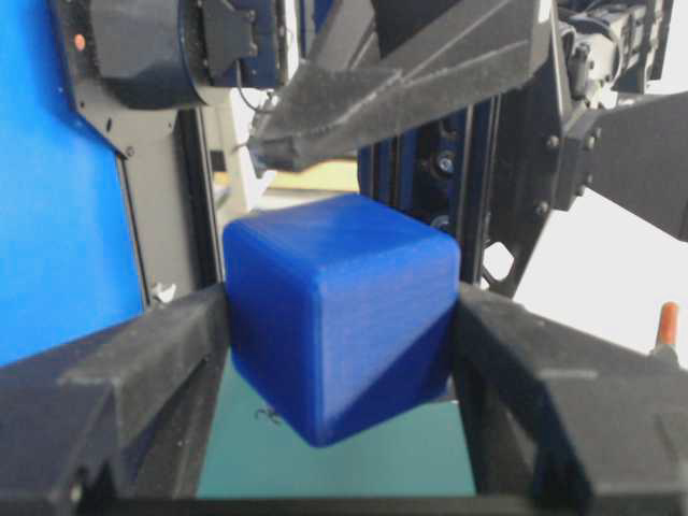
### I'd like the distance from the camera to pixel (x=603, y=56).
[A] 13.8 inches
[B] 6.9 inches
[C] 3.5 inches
A

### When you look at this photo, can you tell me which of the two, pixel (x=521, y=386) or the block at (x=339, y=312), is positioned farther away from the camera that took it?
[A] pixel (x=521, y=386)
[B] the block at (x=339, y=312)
B

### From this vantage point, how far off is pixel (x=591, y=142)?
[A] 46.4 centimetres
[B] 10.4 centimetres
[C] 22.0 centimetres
C

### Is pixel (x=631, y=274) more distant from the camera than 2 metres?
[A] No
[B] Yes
B

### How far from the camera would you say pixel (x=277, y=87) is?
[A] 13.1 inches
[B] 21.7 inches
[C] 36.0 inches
B

